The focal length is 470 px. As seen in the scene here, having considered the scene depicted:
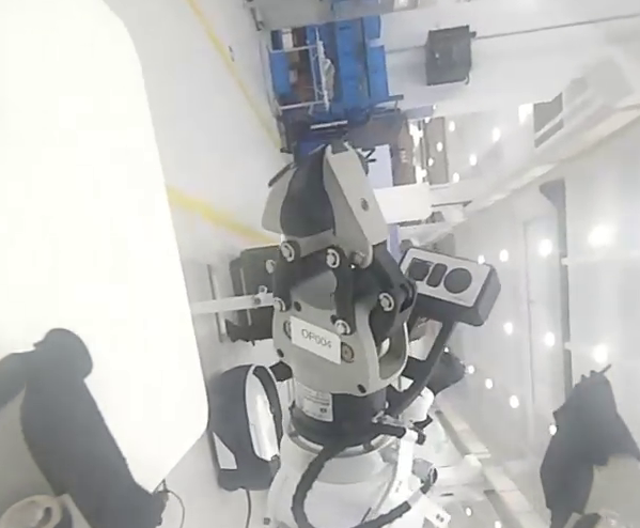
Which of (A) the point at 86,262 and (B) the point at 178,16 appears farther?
(B) the point at 178,16

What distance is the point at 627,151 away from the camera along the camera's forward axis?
17.798 feet

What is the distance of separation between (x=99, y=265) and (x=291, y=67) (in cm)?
631.1

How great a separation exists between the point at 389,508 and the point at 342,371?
0.085 m

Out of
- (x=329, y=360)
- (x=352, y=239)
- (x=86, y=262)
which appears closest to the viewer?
(x=352, y=239)

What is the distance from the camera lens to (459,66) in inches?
231.50

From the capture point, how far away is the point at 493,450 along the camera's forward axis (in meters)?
6.441

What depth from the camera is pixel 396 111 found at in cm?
647.3

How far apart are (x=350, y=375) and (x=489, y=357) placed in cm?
741.2

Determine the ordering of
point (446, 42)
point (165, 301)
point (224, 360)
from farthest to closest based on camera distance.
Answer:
point (446, 42)
point (224, 360)
point (165, 301)

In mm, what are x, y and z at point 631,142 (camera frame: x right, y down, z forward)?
(3373, -1216, 5384)

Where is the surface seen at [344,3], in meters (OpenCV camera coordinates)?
(0.297, -2.681, 5.913)

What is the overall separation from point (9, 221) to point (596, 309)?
6.287 m

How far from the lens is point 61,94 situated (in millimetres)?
548

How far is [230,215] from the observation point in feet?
12.916

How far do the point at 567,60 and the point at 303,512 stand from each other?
6584 millimetres

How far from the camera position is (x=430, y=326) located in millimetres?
321

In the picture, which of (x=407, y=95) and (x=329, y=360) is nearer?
(x=329, y=360)

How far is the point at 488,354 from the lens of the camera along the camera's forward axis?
7.038 m

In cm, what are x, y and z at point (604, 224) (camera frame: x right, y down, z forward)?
(332.0, -38.2, 562.4)

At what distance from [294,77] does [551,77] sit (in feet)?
9.828

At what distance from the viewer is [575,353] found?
584.0cm

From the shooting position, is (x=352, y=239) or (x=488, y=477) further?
(x=488, y=477)
